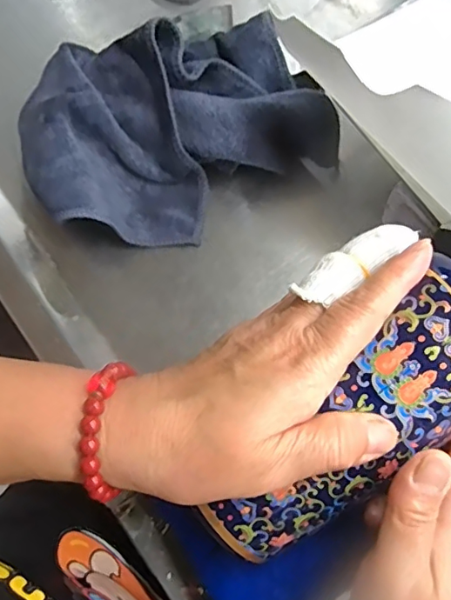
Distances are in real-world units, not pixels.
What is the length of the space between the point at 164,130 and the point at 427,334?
0.830ft

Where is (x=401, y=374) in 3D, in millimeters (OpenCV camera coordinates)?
(74, 32, 212)

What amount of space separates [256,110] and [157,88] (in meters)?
0.07

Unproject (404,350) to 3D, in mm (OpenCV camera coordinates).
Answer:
(76, 21, 213)

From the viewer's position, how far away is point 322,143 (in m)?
0.41

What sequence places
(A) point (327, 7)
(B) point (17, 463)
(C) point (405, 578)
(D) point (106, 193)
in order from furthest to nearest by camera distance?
(A) point (327, 7) > (D) point (106, 193) > (B) point (17, 463) > (C) point (405, 578)

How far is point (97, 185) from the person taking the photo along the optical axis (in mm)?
389

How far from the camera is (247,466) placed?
0.611ft

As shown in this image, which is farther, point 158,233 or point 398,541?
point 158,233

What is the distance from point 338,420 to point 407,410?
0.109 ft

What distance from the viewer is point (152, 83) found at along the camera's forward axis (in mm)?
393

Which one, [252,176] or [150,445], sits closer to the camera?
[150,445]

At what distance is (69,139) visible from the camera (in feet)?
1.29

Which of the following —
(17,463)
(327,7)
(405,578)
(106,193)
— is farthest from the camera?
(327,7)

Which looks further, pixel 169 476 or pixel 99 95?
pixel 99 95

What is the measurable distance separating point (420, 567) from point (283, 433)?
0.249 ft

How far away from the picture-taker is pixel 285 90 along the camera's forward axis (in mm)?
412

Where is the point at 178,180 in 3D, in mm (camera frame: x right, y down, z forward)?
(-32, -85, 415)

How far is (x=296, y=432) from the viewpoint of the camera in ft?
0.64

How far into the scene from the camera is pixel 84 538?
32.6 cm

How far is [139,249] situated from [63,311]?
0.07m

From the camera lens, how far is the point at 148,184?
1.372 ft

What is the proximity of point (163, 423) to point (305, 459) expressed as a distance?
0.06 metres
